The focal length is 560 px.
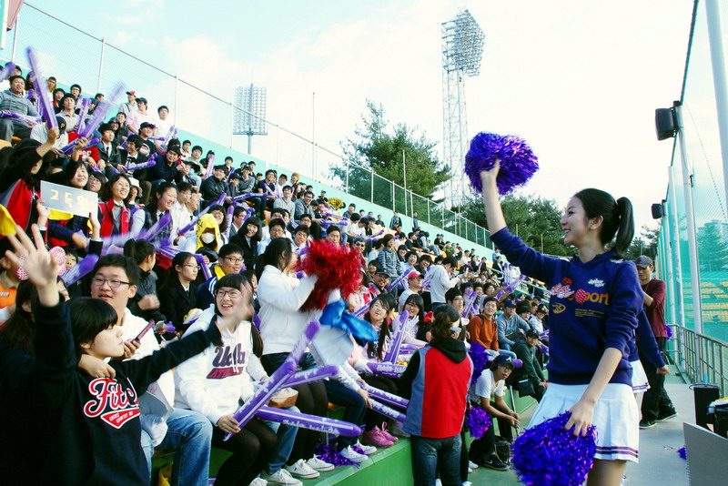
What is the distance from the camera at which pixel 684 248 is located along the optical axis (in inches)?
464

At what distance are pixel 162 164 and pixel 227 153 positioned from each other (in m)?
6.36

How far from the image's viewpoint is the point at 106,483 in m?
1.91

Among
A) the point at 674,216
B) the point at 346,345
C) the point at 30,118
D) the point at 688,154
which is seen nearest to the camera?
the point at 346,345

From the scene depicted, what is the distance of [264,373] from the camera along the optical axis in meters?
3.65

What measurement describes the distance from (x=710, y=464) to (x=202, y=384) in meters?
2.63

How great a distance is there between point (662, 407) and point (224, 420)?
19.9 feet

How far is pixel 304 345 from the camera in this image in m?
2.68

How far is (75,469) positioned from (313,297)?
5.43ft

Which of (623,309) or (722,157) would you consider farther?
(722,157)

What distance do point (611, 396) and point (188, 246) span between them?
201 inches

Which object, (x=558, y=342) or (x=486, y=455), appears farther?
(x=486, y=455)

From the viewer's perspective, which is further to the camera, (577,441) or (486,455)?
(486,455)

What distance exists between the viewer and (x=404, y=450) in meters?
4.79

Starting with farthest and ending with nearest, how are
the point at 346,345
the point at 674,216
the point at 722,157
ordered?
the point at 674,216 > the point at 722,157 > the point at 346,345

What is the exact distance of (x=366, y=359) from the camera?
5129mm

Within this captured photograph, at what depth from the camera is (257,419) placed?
321cm

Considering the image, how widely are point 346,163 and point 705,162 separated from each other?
571 inches

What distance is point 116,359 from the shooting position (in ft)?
8.14

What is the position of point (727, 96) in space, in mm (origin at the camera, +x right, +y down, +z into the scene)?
(3045, -1231, 4676)

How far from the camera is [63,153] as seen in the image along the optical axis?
19.1ft

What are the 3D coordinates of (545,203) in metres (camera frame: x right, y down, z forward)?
(17.74, -3.87, 54.53)

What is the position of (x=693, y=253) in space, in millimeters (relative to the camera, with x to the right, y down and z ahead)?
(4977, 158, 8422)
